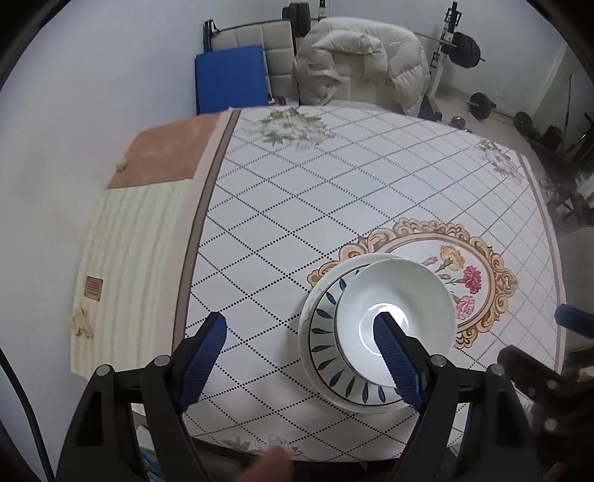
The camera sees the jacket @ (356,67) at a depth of sixty-eight centimetres.
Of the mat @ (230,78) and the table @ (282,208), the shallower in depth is the table.
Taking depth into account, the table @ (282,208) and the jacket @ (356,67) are eighty-one centimetres apart.
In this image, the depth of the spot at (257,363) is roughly twenty-eight centimetres.
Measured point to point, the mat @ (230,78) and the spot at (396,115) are sixty-seven centimetres apart.
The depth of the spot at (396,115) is forty-one centimetres.
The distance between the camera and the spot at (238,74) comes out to sixty-seven centimetres.
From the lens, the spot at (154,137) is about forty-five centimetres away.
